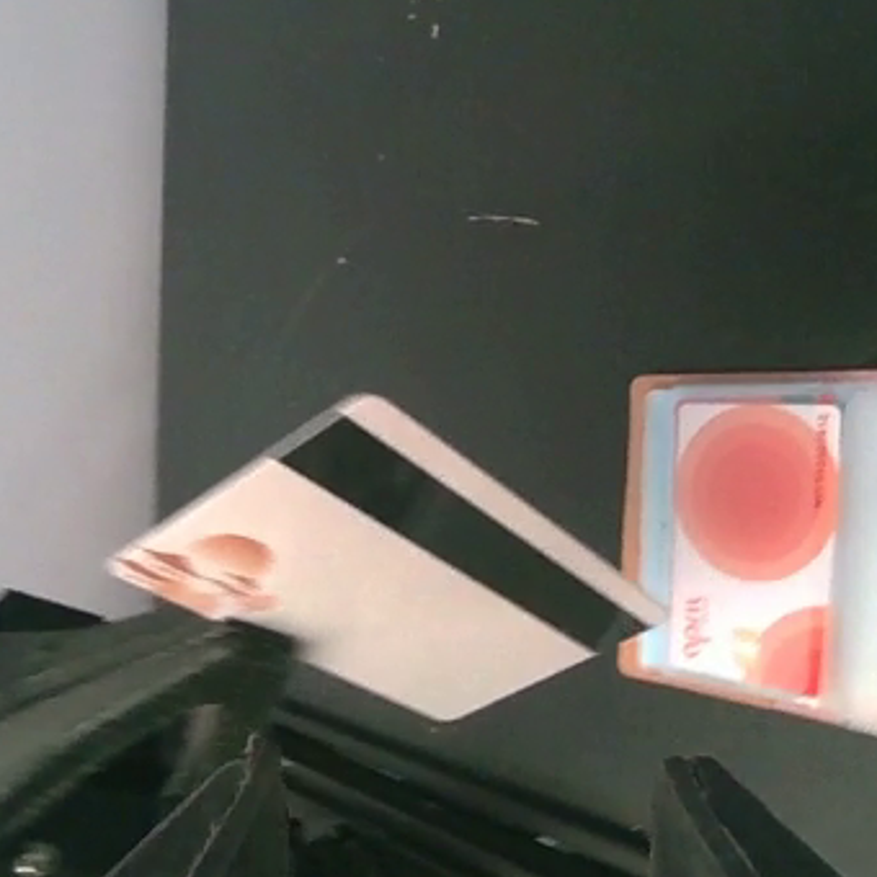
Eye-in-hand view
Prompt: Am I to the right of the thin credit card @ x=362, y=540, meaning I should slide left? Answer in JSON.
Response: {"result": true}

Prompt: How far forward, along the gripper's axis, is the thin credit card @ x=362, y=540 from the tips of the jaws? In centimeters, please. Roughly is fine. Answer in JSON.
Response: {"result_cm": 6}

